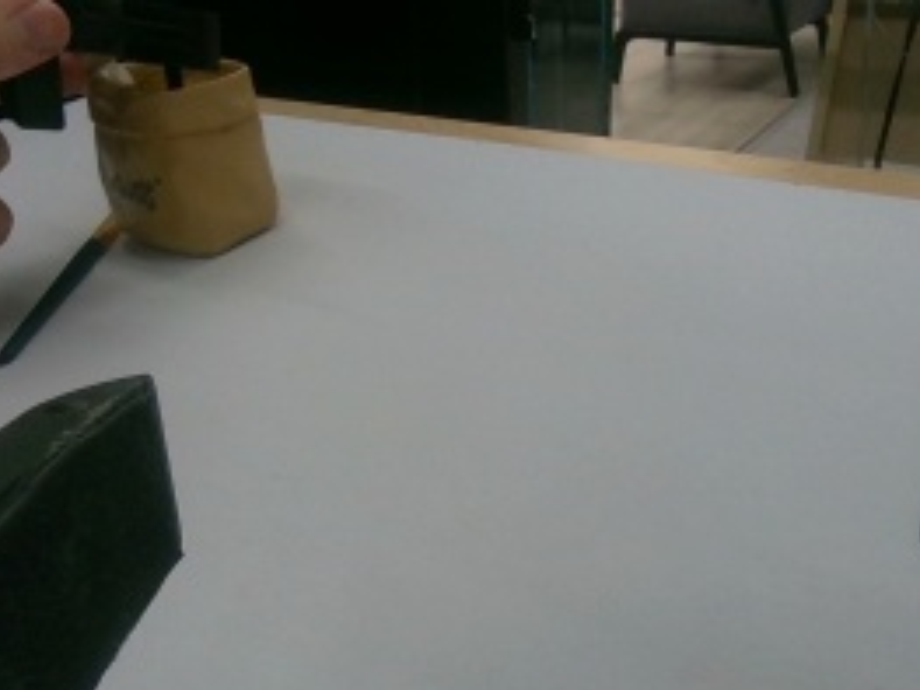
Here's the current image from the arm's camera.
The answer for where the pencil near (78, 271) is vertically in the image relative to the pouch near (180, 138) is down.
Horizontal centring requires the pencil near (78, 271) to move toward the right.
